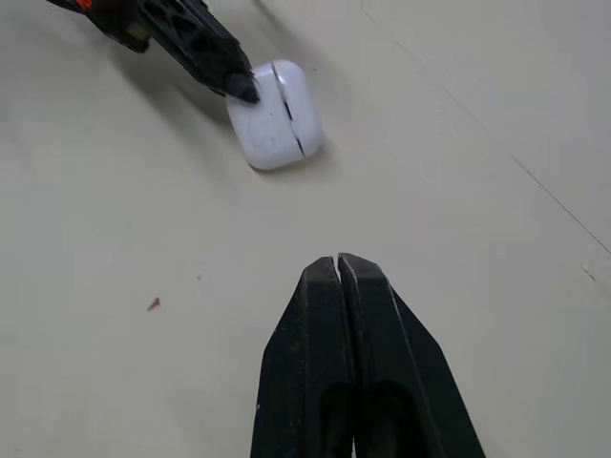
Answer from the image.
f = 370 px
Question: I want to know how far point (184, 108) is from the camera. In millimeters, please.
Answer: about 237 millimetres

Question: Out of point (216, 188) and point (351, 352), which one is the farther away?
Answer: point (216, 188)

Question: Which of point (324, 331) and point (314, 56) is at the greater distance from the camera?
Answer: point (314, 56)

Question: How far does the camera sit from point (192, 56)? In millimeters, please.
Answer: about 176 millimetres

